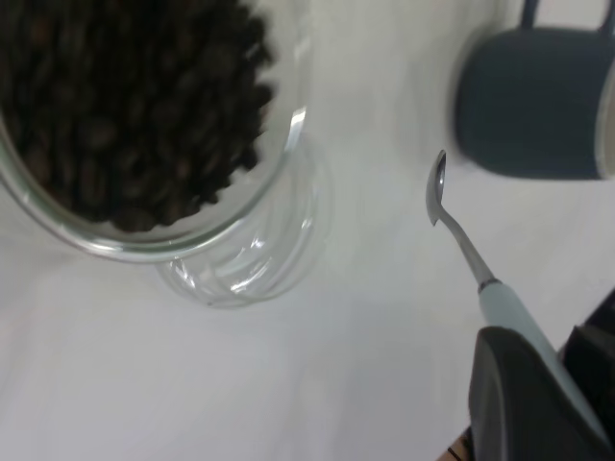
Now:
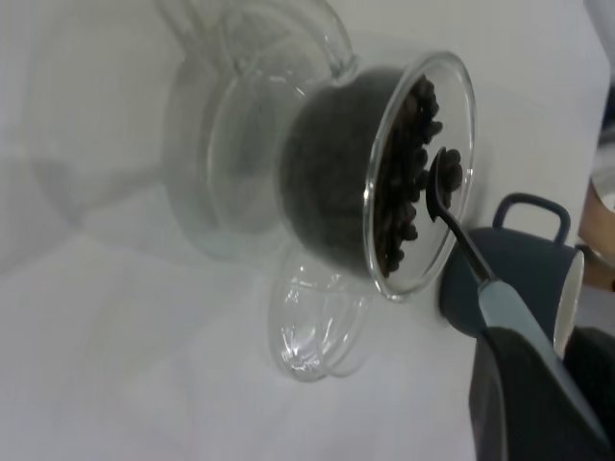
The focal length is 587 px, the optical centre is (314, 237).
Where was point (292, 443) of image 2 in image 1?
[263, 359]
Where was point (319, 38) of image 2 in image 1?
out of view
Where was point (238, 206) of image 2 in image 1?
hidden
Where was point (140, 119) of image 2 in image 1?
out of view
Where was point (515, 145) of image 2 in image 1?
out of view
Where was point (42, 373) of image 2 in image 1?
out of view
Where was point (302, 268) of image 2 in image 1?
hidden
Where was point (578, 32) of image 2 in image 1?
out of view
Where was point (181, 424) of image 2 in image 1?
[76, 394]
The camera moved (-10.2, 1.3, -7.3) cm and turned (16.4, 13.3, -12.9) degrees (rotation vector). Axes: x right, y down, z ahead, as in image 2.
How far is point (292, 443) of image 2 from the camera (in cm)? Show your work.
In image 1: (263, 359)
Lens distortion: small
With the camera's turn undone = (263, 359) rotated by (-16.4, -13.3, 12.9) degrees = (54, 529)
Parallax in x = 54 − 292 = -238 px
Pixels from centre = 54 − 314 = -260 px
Depth = (focal length × move right − pixels from centre × move ahead) ÷ parallax = (587 × (-10.2) − (-260) × (-7.3)) ÷ (-238) = (-5987.4 − 1898) ÷ (-238) = -7885.4 ÷ (-238) = 33.1 cm
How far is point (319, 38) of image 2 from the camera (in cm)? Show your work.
In image 1: out of view, so can't triangulate
Depth by eye ≈ 28.2 cm
